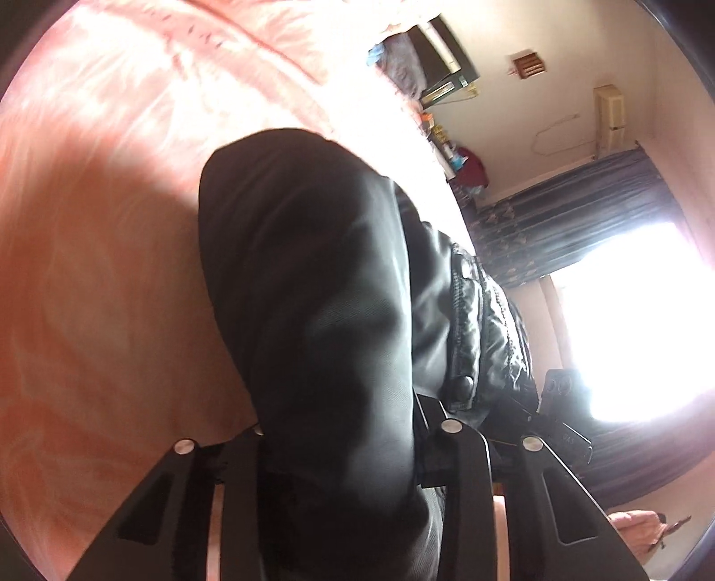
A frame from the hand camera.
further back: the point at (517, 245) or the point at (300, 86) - The point at (517, 245).
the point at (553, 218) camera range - 2.1 meters.
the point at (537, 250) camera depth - 2.2 meters.
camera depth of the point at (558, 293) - 2.1 meters.
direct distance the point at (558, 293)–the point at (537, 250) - 0.5 meters.
